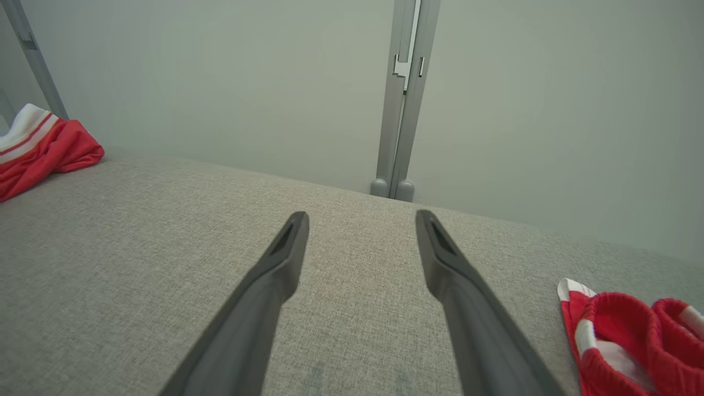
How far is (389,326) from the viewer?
0.571 feet

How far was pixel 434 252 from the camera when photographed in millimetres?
86

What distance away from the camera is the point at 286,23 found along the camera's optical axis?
0.483 m

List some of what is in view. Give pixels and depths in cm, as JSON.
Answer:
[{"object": "grey metal post", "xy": [403, 99], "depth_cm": 51.3}]

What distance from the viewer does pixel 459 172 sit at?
22.07 inches

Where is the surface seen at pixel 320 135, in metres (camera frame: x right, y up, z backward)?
(-0.067, 0.131, -0.582)

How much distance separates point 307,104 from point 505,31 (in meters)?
0.365

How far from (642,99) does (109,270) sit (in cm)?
72.8

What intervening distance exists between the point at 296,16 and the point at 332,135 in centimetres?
22.1

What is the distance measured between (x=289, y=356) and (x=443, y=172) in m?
0.494

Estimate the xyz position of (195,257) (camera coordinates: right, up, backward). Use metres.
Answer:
(-0.122, -0.047, -0.209)

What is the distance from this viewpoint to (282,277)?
81 millimetres

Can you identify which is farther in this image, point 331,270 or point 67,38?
point 67,38

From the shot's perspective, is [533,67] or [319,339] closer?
[319,339]

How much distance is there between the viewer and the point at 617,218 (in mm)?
534

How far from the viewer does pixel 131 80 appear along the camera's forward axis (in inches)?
23.99

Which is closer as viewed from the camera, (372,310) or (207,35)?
(372,310)

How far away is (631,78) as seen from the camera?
1.353ft
